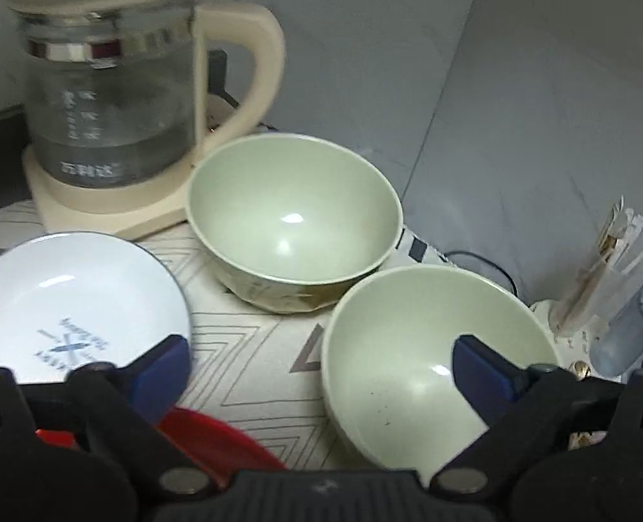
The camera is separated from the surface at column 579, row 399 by 8.5 cm.
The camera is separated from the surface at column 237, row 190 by 38.0 cm.
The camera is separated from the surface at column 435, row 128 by 103.8 cm.
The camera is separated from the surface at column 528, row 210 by 94.5 cm.
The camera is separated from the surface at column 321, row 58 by 67.5 cm.
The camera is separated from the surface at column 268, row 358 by 33.0 cm.
